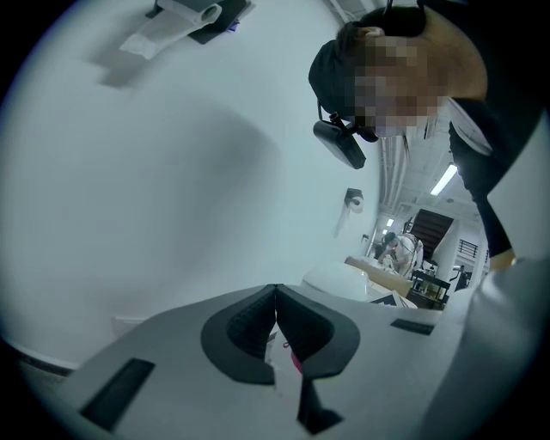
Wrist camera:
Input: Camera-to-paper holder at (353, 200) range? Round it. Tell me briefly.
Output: Close to 77 cm.
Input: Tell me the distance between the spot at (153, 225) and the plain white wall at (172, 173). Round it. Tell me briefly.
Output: 10 cm or so.
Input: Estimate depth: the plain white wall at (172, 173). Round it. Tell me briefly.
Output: 18 cm from the camera.
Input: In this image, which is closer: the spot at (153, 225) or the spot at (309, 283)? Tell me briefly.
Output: The spot at (153, 225).
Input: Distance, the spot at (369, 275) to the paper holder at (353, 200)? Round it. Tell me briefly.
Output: roughly 102 cm
